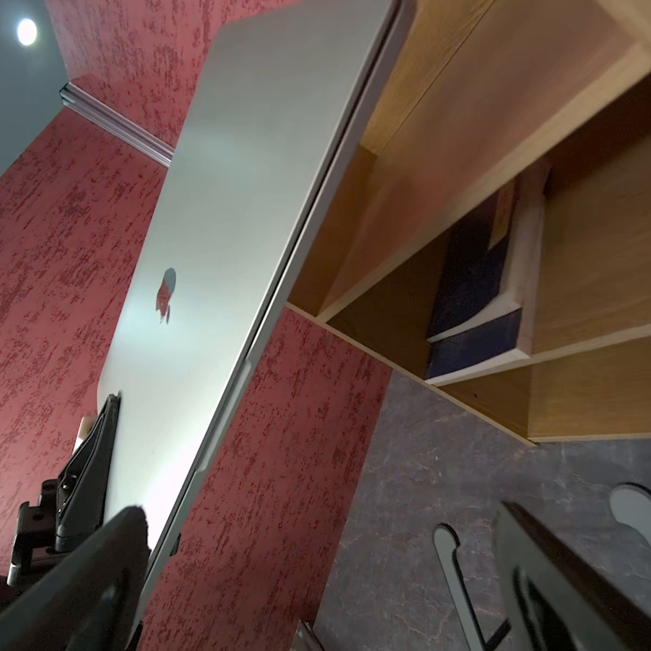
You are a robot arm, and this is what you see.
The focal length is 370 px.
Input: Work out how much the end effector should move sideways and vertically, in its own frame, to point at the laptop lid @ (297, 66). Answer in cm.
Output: left 0.9 centimeters and up 10.9 centimeters
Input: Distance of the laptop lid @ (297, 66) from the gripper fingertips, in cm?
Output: 16.1 centimeters
